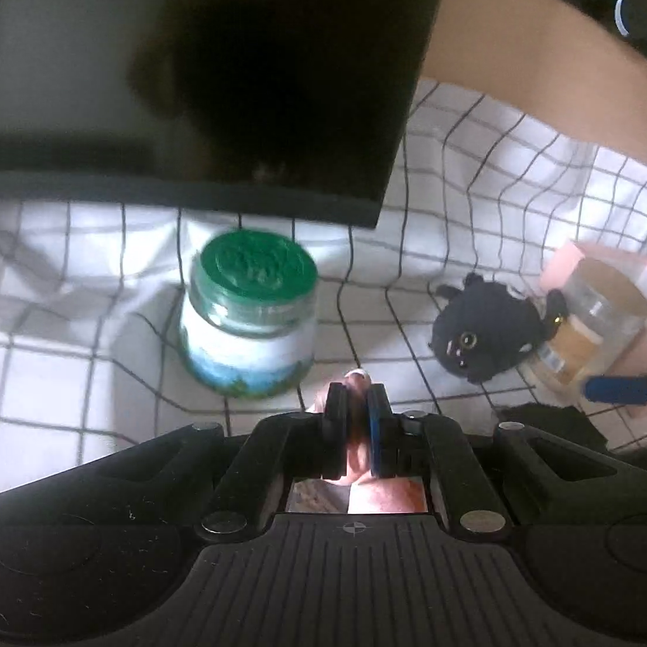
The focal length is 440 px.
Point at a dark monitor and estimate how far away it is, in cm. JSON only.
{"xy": [229, 57], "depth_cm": 18.6}
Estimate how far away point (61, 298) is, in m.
0.21
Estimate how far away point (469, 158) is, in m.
0.39
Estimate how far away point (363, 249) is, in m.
0.34
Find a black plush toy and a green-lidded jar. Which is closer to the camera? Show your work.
Black plush toy: at (483, 334), depth: about 27.5 cm
Green-lidded jar: at (249, 310), depth: about 20.2 cm
Compare the depths: 20.2 < 27.5
Closer: green-lidded jar
